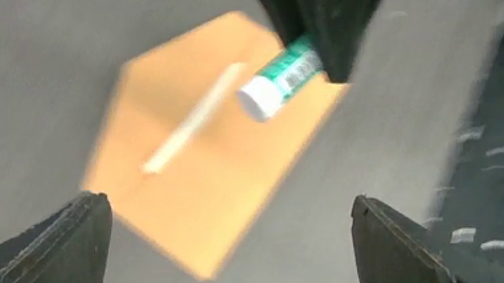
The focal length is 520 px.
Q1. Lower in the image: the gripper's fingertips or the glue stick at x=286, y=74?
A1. The gripper's fingertips are lower in the image.

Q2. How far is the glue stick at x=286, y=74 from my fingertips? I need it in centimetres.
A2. My estimate: 9.9 cm.

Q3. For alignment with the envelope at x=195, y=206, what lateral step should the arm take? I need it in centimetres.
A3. 3.4 cm left.

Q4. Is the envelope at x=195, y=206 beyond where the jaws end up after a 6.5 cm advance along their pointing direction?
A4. yes

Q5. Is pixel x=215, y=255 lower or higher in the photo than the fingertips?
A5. Pixel x=215, y=255 is lower in the photo.

